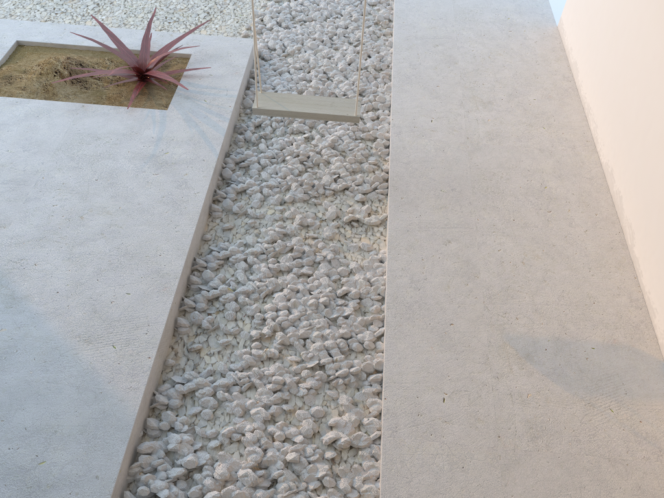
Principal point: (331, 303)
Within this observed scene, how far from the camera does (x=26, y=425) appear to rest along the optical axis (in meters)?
1.88

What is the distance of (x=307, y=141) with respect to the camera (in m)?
3.03

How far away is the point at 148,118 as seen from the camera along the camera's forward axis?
2906mm

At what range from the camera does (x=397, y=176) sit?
2.80 metres

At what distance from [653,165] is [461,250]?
34.1 inches

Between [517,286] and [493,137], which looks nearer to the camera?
[517,286]

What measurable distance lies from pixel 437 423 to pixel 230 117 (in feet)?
6.20

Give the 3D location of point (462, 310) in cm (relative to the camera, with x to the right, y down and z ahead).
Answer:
(53, 3, 232)

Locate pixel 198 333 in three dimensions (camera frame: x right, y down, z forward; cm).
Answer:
(-53, 12, 226)

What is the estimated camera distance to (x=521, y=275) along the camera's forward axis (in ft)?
8.02

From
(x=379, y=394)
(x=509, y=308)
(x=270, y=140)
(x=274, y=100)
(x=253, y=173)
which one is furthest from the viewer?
(x=270, y=140)

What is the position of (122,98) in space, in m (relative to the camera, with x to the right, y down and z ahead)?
(-1.12, -1.09, 3.05)

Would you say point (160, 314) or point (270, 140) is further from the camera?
point (270, 140)

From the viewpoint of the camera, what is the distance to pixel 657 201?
92.6 inches

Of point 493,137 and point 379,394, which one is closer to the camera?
point 379,394

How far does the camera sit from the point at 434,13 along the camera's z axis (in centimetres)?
382

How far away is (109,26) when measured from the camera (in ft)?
12.0

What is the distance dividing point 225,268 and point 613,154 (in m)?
1.95

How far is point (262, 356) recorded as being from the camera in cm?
219

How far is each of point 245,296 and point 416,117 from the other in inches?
58.0

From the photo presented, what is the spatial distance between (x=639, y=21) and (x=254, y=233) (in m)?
2.03

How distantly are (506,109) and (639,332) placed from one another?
1518 mm

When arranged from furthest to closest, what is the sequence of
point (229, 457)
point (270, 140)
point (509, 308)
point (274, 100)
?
point (270, 140)
point (274, 100)
point (509, 308)
point (229, 457)
